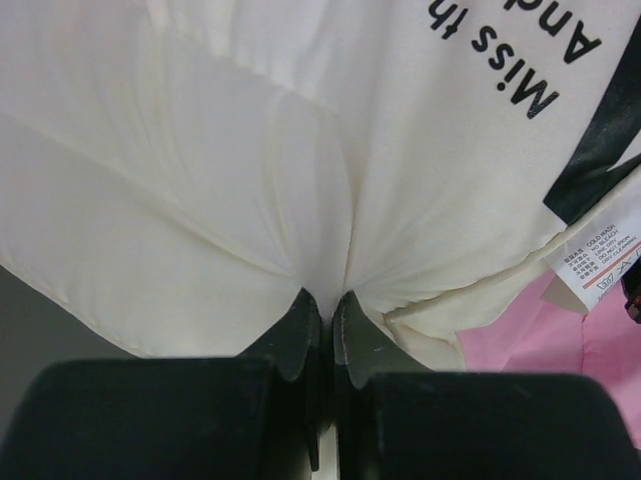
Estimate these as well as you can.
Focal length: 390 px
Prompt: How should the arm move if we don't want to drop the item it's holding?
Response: Keep the fingers closed and move slowly.

Prompt: Is it more than 100 millimeters from the camera to point column 30, row 97? Yes or no?
Response: yes

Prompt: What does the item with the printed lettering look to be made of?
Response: Soft woven fabric, maybe cotton.

Prompt: Can you tell how far the point at column 546, row 345 is from the camera?
Response: 332 millimeters

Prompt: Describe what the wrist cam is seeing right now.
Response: Two dark gripper fingers are pinching a white piece of fabric, bunching it into creases. The fabric has black printed lettering and a black printed patch, and a care label sticks out at the right. Some pink material shows at the lower right, with a dark grey surface at the lower left.

